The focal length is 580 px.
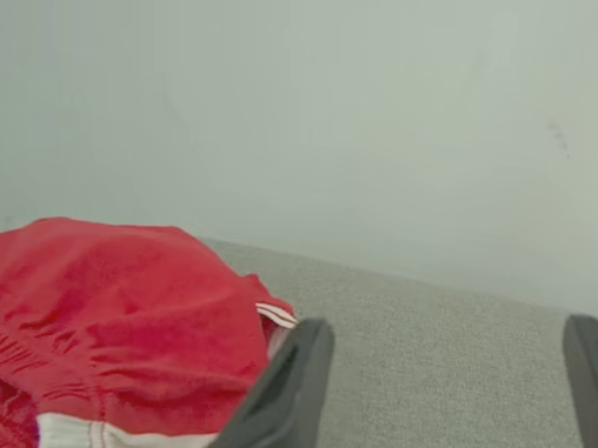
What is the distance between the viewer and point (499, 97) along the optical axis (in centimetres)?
59.5

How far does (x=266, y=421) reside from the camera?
0.266 ft

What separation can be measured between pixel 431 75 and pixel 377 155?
0.336ft

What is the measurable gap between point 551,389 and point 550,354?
0.042 metres

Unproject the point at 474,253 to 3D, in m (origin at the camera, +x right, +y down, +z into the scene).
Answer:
(0.204, 0.033, 0.652)

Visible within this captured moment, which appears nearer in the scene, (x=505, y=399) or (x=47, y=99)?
(x=505, y=399)

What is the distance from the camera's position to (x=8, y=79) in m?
0.717

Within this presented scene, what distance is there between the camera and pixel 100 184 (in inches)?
29.03

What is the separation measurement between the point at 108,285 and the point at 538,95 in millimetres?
504

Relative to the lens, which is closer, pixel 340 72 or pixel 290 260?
pixel 290 260

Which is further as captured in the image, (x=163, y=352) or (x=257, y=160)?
(x=257, y=160)

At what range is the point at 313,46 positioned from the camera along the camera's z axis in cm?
62.5

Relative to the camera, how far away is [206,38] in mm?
649

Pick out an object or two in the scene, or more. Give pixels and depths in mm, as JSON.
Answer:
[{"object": "garment", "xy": [12, 370], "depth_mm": 188}]

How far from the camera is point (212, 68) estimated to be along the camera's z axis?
2.158 ft

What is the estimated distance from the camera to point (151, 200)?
0.728 metres

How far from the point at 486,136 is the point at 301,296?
33.2 cm

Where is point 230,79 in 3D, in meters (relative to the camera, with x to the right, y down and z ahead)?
(-0.068, -0.151, 0.656)
